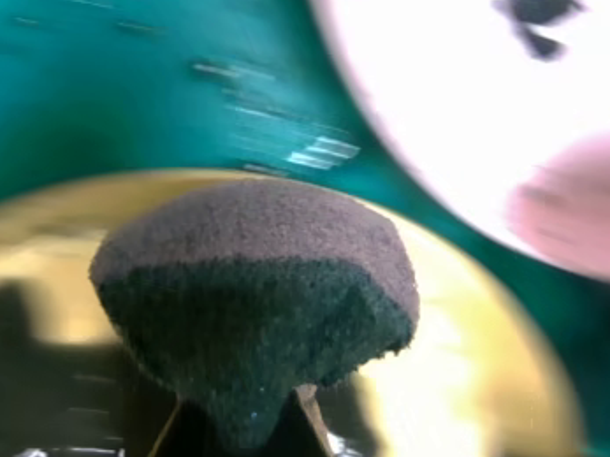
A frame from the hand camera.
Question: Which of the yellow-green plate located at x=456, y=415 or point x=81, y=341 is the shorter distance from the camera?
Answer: Point x=81, y=341.

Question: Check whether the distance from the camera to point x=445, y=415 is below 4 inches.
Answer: No.

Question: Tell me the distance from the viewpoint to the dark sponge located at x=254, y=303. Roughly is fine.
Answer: 3 inches.

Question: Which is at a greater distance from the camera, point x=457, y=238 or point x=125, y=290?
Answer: Point x=457, y=238.

